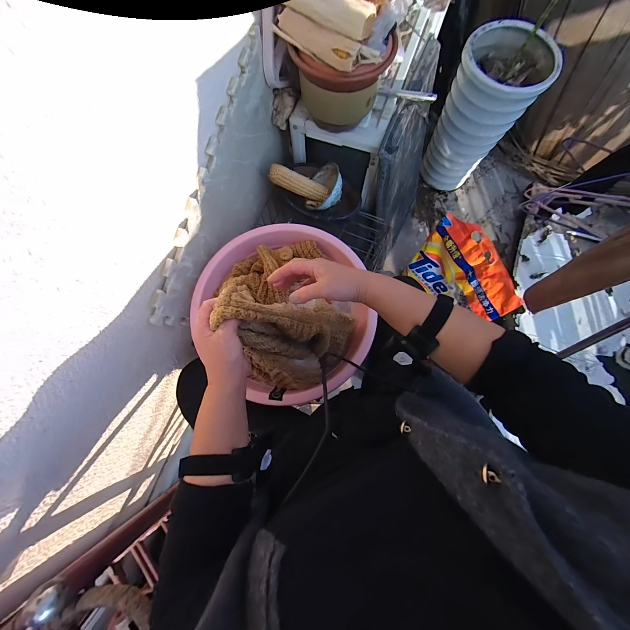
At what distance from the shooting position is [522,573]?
0.145 m

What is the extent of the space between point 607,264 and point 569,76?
32.52 inches

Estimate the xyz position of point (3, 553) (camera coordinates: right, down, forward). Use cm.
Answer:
(-44.1, 33.8, 38.1)

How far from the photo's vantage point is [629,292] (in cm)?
102.2

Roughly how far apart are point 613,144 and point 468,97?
68.4cm

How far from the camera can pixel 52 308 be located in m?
0.331

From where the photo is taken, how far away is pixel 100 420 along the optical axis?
479 millimetres

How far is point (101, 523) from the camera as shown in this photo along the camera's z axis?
0.589 metres

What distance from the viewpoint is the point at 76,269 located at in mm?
343

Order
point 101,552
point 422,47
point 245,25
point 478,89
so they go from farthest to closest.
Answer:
point 478,89
point 422,47
point 245,25
point 101,552

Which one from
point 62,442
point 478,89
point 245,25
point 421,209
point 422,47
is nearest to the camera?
point 62,442

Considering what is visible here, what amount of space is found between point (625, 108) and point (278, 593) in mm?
1613

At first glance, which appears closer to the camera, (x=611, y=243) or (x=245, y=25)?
(x=245, y=25)

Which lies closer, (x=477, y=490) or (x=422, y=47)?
(x=477, y=490)

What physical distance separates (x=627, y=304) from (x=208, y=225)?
149.2 centimetres

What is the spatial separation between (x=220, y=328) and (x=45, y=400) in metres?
0.261

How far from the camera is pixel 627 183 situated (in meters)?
1.043

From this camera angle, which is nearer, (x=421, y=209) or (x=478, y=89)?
(x=478, y=89)

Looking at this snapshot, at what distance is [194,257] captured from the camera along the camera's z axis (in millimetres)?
542

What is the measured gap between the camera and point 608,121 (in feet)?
3.201

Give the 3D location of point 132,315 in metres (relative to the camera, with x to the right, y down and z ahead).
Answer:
(-0.312, 0.001, 0.460)

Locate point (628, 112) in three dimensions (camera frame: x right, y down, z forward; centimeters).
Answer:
(110.1, -70.9, 94.4)

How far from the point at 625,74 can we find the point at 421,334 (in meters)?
1.301
